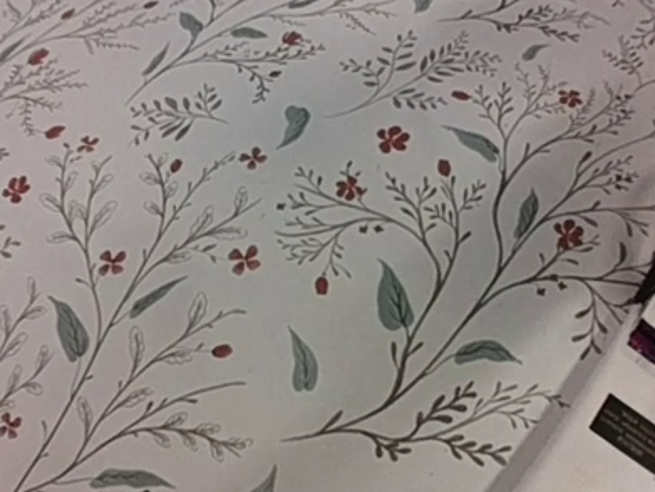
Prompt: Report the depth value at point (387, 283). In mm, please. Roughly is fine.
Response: 239

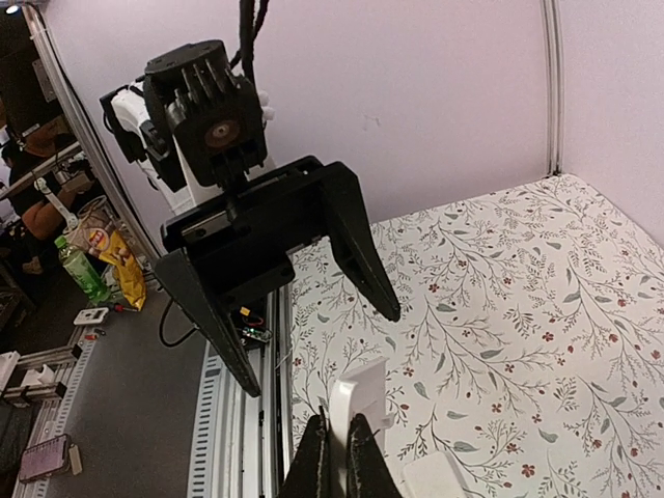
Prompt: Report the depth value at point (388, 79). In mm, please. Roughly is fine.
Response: 645

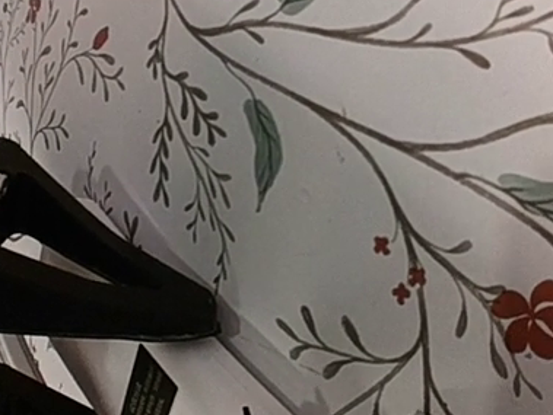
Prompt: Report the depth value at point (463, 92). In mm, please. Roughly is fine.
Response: 86

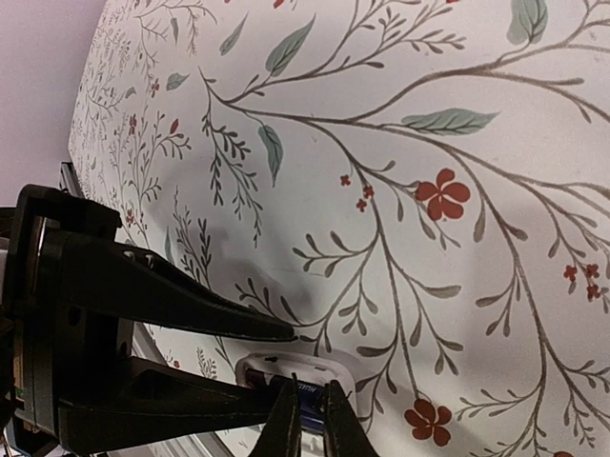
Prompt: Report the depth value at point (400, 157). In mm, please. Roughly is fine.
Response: 95

